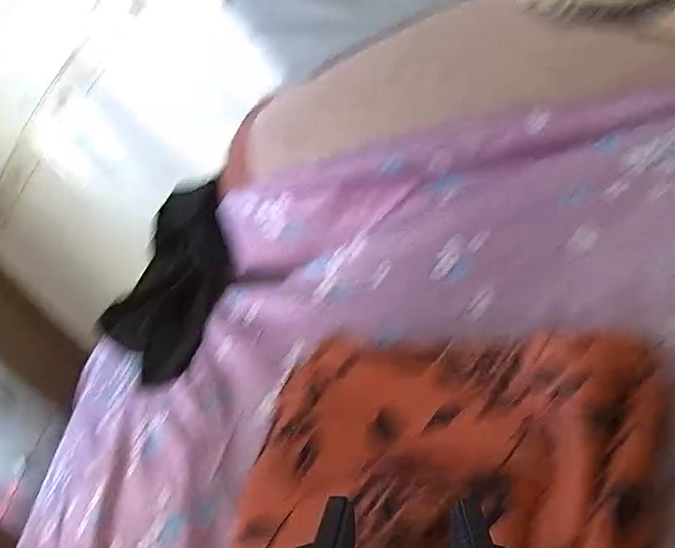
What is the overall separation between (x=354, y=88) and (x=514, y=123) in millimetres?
207

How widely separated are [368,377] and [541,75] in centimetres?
37.9

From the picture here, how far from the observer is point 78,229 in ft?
3.66

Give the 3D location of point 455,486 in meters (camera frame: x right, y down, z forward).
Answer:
(0.056, 0.100, 0.197)

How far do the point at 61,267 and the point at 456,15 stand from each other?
4.008 ft

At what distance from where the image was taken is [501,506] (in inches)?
7.08

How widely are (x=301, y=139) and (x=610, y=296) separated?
1.402 feet

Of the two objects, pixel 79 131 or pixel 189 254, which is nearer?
pixel 189 254

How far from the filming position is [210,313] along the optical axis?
631mm

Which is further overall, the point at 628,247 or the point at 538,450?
the point at 628,247

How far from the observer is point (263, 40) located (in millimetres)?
647

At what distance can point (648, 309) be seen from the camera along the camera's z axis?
247mm

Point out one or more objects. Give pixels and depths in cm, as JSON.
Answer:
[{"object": "blurred orange floral garment", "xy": [540, 429], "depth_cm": 20.4}]

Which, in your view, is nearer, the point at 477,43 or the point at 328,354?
the point at 328,354

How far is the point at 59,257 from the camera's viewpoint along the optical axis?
3.914ft

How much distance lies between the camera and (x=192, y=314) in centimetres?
64.0

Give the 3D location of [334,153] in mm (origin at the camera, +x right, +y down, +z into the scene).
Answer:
(-6, -148, 552)

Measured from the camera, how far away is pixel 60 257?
46.92 inches
